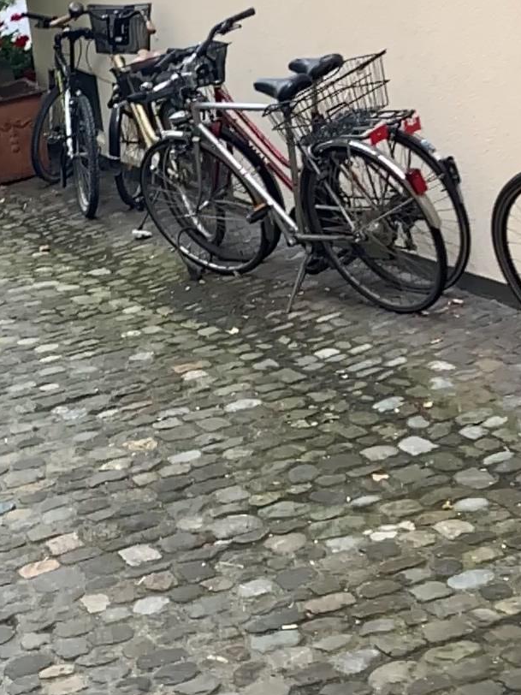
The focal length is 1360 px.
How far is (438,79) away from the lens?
488 cm

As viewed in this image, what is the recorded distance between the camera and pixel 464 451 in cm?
386

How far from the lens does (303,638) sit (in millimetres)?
2989

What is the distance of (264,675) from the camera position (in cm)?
285

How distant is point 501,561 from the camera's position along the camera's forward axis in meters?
3.23

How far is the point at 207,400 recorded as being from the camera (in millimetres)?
4471

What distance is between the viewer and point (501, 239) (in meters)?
4.82

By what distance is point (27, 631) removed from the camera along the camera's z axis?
3.14m
